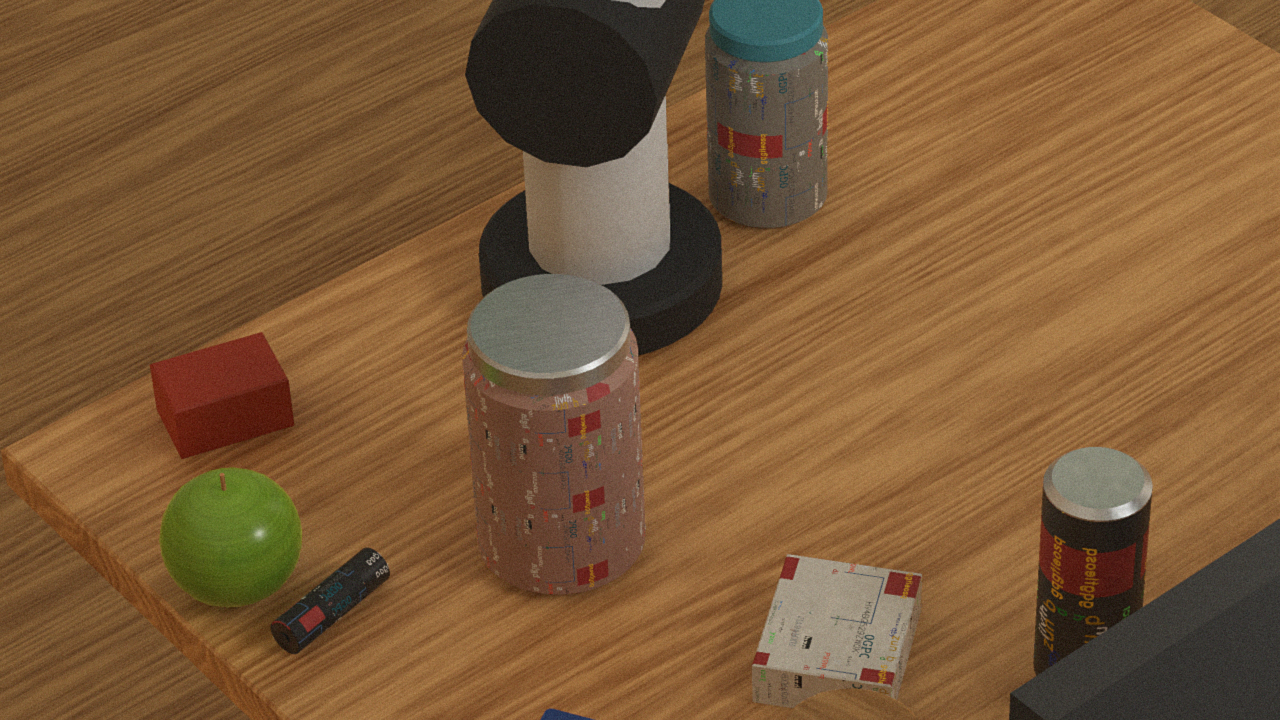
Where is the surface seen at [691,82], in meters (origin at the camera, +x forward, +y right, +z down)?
(3.512, 0.050, -0.269)

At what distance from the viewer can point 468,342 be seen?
1.833m

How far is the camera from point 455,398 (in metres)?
2.029

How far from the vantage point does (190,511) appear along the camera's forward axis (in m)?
1.870

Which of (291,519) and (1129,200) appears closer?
(291,519)

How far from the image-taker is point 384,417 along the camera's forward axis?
2.018 m

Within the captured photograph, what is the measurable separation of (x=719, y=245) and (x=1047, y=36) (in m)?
0.323

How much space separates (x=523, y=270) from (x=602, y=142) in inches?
5.15

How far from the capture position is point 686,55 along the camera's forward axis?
11.634ft

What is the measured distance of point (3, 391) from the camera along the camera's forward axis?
319.2 centimetres

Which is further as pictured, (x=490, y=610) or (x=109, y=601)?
(x=109, y=601)

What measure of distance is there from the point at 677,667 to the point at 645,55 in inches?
12.77

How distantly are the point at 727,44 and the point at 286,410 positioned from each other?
32.6cm

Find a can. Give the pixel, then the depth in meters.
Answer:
(1089, 549), 1.759 meters

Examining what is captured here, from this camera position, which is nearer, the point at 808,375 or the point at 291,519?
the point at 291,519

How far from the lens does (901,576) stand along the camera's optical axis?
1868mm

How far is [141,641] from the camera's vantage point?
2.947m

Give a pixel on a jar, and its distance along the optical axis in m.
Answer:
[555,434], 1.825 m

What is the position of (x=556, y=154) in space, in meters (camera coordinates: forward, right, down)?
(1.969, -0.045, -0.112)
